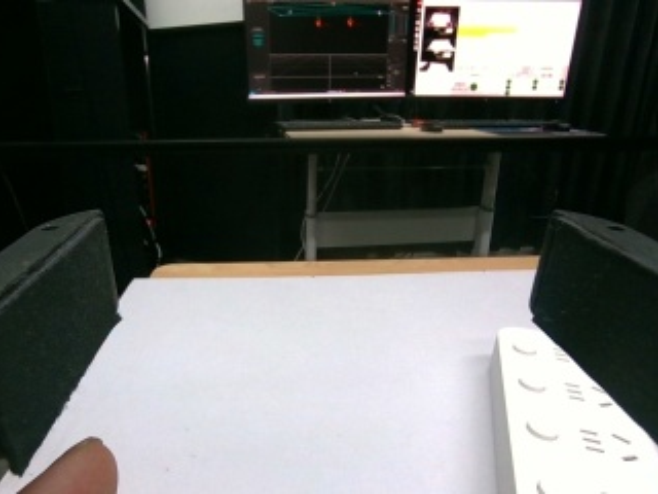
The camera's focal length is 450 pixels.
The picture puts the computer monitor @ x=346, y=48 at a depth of 1754 millimetres.
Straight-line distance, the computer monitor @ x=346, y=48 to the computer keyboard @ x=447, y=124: 495 millimetres.
